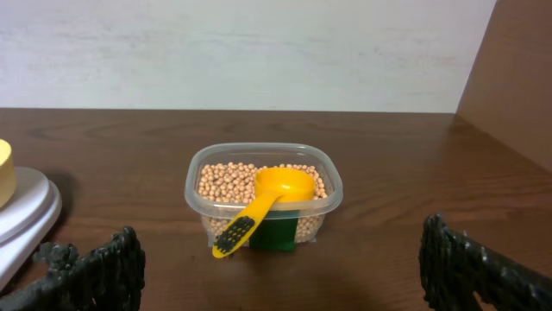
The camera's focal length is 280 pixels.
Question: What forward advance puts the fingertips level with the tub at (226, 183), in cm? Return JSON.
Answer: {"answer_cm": 19.5}

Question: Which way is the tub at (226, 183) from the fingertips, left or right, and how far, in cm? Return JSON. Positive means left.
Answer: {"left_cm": 5.3}

